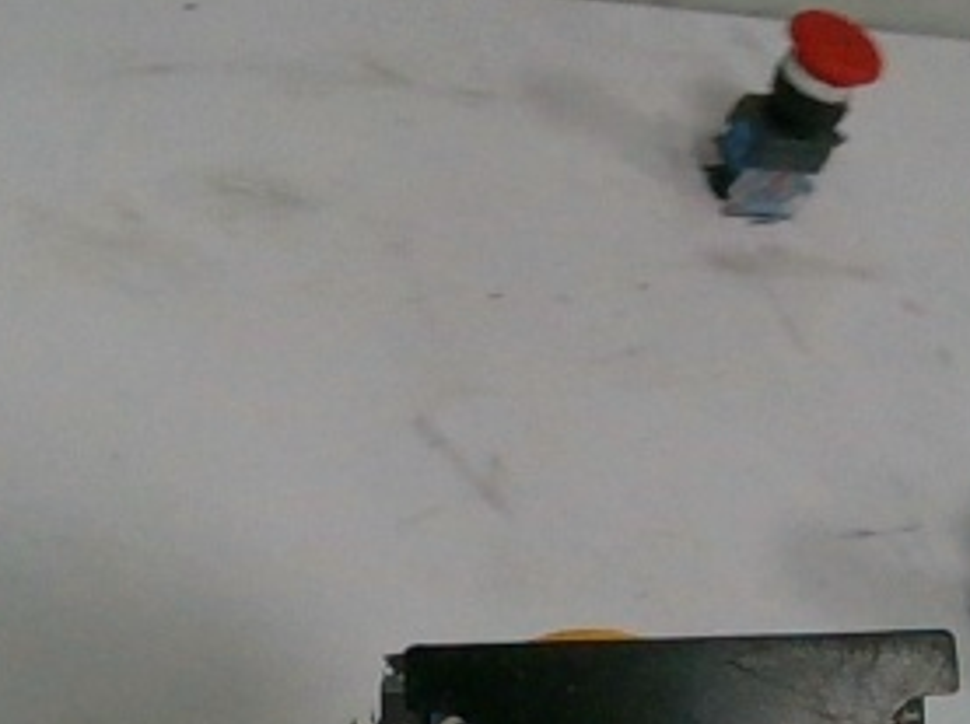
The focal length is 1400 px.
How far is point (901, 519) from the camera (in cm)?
47.3
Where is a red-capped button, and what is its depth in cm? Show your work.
Location: (835, 47)
Edge pixels: (798, 13), (867, 83)
Span in the image = √((867 − 798)² + (83 − 13)²) = 98 px
Physical span ≈ 3.5 cm
Depth = focal length × physical span ÷ span in the image = 1400 × 3.5 ÷ 98 = 50.0 cm
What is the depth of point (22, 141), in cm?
43.6
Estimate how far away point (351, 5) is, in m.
0.538
